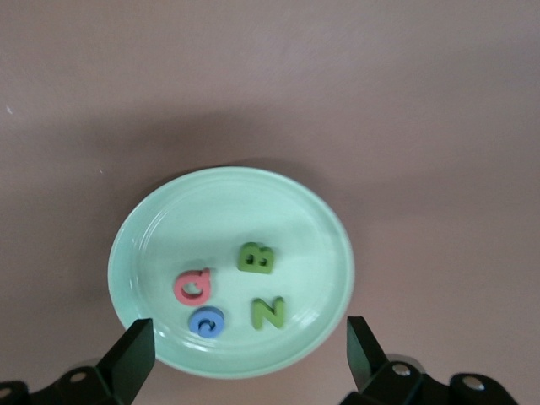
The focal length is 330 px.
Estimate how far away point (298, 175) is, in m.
0.27
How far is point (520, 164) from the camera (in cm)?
28.5
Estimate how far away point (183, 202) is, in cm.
26.1
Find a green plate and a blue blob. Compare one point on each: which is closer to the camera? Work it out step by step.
Green plate: pixel (194, 224), depth ~ 27.0 cm
Blue blob: pixel (207, 320), depth ~ 29.9 cm
Compare the depths: 27.0 < 29.9
Closer: green plate
